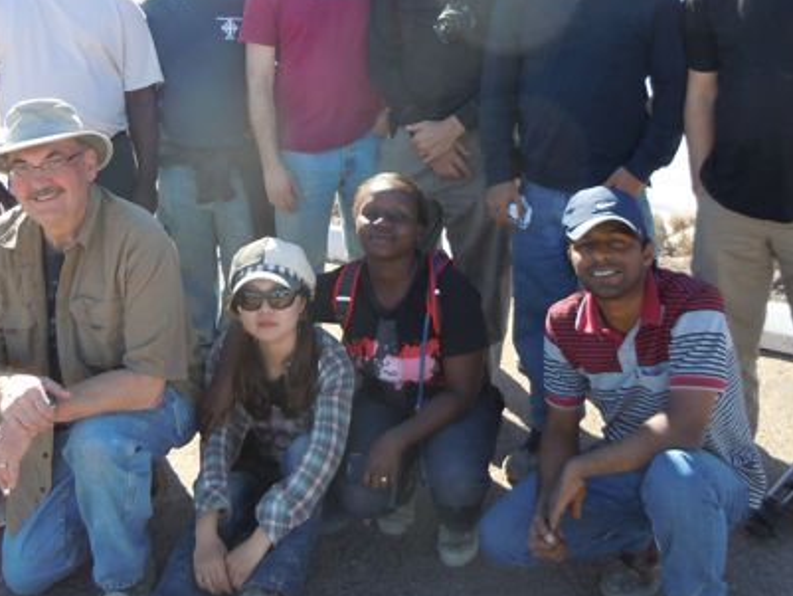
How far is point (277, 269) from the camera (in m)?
2.445
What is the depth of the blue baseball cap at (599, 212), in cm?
244.0
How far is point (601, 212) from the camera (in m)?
2.375
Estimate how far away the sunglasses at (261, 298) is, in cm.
261.2
